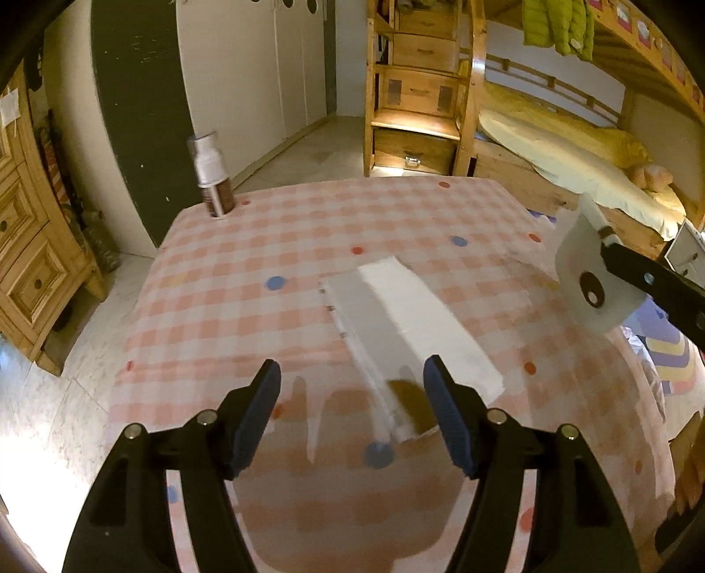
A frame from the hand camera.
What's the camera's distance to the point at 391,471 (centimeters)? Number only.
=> 11.4
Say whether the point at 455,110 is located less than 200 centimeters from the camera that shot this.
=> Yes
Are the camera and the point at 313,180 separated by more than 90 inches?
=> No
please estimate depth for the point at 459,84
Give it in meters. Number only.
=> 1.011
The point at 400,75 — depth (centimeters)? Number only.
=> 106.4
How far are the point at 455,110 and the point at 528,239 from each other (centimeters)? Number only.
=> 135.3
